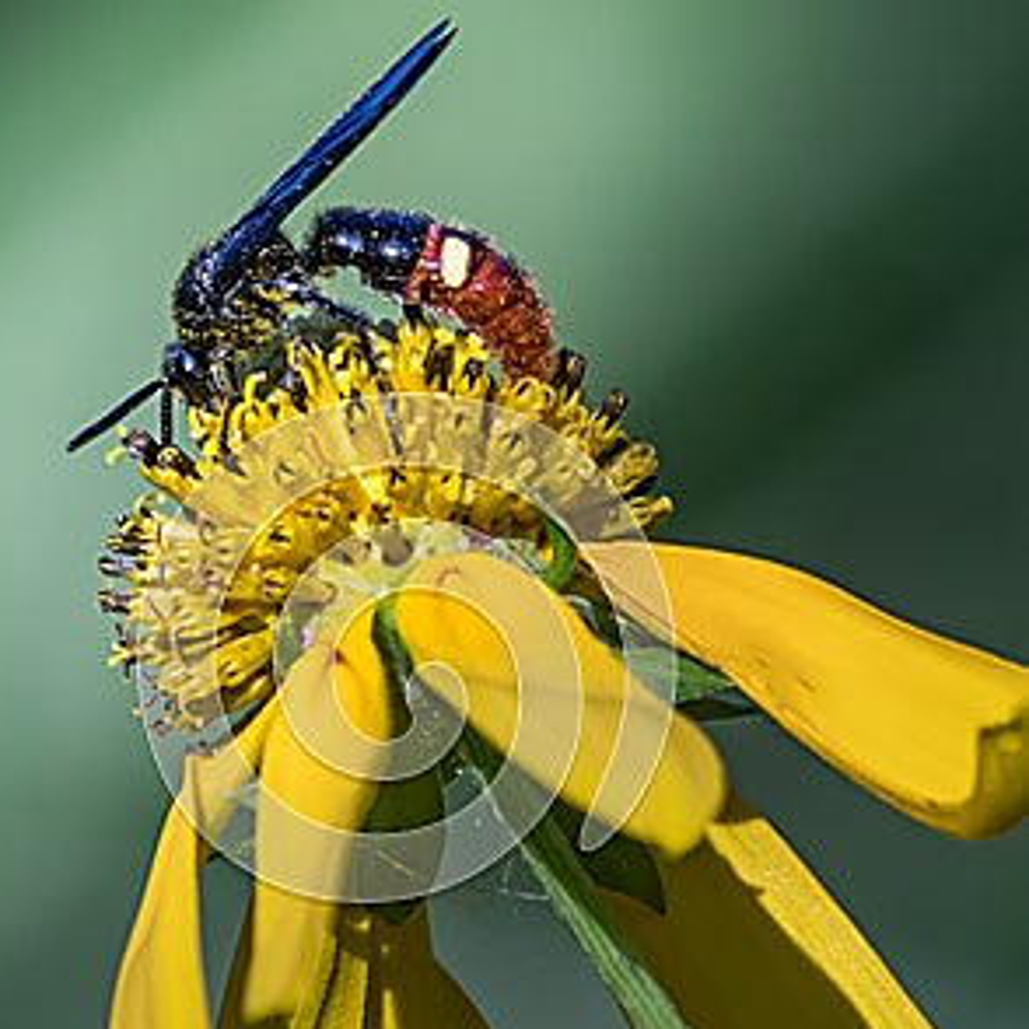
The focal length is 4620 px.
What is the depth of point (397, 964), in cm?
18.9
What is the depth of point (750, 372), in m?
0.26
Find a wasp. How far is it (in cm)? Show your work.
Location: (337, 239)
Edges: (71, 439), (484, 236)
Apparent size = sqrt((484 - 71)**2 + (439 - 236)**2) = 460 px
True size ~ 2.0 cm
Depth = focal length * true size / apparent size = 4620 * 2.0 / 460 = 20.1 cm
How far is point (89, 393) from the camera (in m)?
0.28
